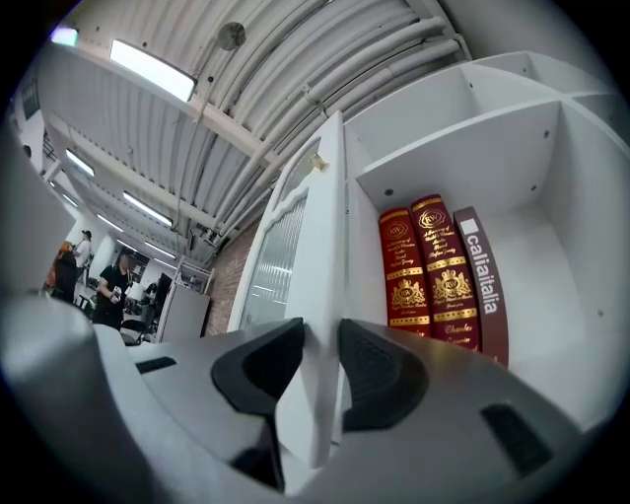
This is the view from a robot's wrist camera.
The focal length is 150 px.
* **pixel (436, 262) or pixel (211, 273) in front:** pixel (436, 262)
* **real distance pixel (436, 262) to pixel (214, 133):** 2126mm
* **pixel (392, 155) distance to camera:** 175mm
